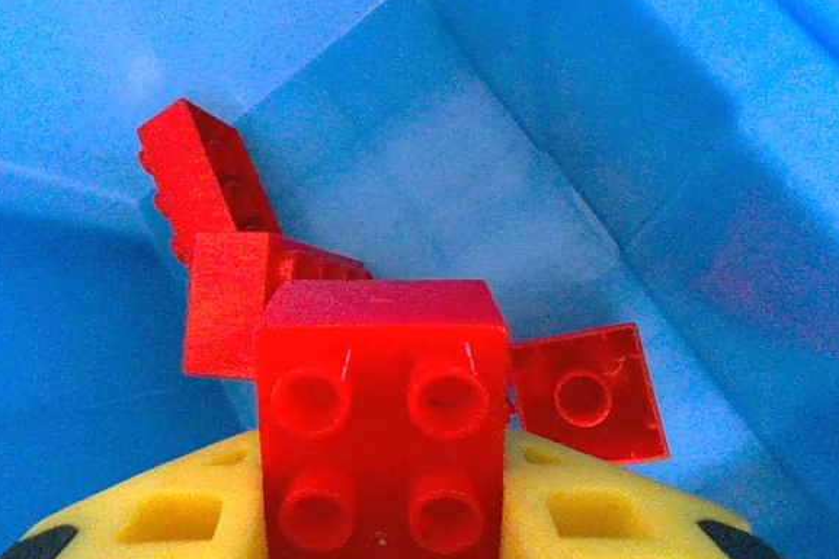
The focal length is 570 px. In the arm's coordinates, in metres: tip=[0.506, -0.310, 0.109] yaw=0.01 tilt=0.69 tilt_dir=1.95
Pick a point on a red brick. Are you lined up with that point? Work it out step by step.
Red brick: at (386, 433)
Going straight down, the gripper lands at: (383, 462)
Error right in the picture ≈ 0.008 m
Error up in the picture ≈ 0.008 m
Picture right, in the arm's axes = (cos(yaw), sin(yaw)) = (cos(0.01), sin(0.01)) = (1.000, 0.010)
Picture up, in the arm's axes = (-sin(yaw), cos(yaw)) = (-0.010, 1.000)
Move = error right · picture right + error up · picture up = 0.008 · (1.000, 0.010) + 0.008 · (-0.010, 1.000) = (0.008, 0.008) m
New position = tip + move = (0.506, -0.310) + (0.008, 0.008) = (0.514, -0.302) m
Distance to move = √(0.008² + 0.008²) = 0.011 m
Lined up (within 0.02 m)? 0.011 < 0.02, so yes
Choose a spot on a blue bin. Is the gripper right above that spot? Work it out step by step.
Blue bin: at (67, 41)
Going straight down, the gripper lands at: (383, 462)
Error right in the picture ≈ -0.082 m
Error up in the picture ≈ 0.094 m
Picture right, in the arm's axes = (cos(yaw), sin(yaw)) = (cos(0.01), sin(0.01)) = (1.000, 0.010)
Picture up, in the arm's axes = (-sin(yaw), cos(yaw)) = (-0.010, 1.000)
Move = error right · picture right + error up · picture up = -0.082 · (1.000, 0.010) + 0.094 · (-0.010, 1.000) = (-0.083, 0.093) m
New position = tip + move = (0.506, -0.310) + (-0.083, 0.093) = (0.423, -0.217) m
Distance to move = √((-0.083)² + 0.093²) = 0.125 m
Lined up (within 0.02 m)? 0.125 ≥ 0.02, so no
